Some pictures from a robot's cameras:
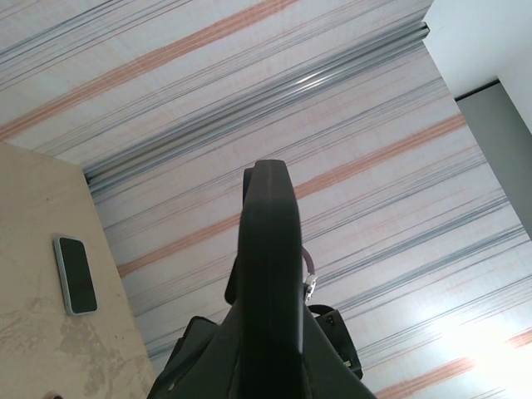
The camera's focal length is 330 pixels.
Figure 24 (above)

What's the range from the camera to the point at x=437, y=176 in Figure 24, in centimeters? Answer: around 80.3 cm
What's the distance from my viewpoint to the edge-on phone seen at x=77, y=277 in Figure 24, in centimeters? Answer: around 61.0 cm
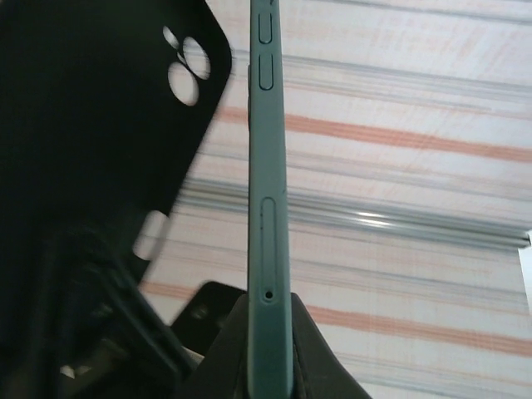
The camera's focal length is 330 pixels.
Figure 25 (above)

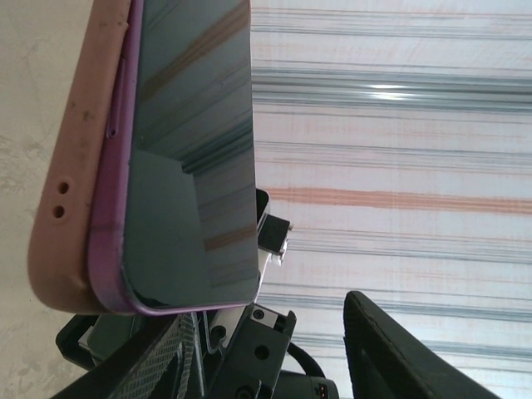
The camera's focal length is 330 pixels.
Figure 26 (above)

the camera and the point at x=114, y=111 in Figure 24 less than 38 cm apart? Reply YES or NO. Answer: NO
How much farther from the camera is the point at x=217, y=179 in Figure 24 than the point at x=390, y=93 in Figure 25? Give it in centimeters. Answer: 36.2 cm
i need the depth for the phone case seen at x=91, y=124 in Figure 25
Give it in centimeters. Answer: around 9.8 cm
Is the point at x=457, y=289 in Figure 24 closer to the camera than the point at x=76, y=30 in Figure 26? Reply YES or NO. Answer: NO
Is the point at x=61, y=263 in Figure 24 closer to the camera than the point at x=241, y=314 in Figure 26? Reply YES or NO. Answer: NO
